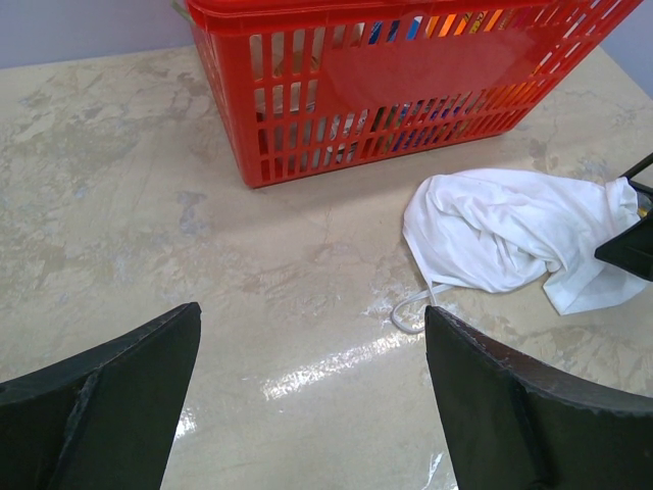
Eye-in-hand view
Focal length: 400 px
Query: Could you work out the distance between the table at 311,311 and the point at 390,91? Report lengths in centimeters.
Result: Looks like 22.4 centimeters.
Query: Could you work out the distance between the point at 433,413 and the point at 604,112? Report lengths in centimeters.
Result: Looks like 55.7 centimeters.
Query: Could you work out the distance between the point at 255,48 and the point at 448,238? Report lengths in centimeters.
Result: Looks like 28.8 centimeters.
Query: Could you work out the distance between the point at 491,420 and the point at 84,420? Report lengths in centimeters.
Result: Looks like 8.5 centimeters.
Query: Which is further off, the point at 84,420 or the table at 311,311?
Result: The more distant is the table at 311,311.
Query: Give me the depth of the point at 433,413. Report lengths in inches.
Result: Looks like 14.5 inches.
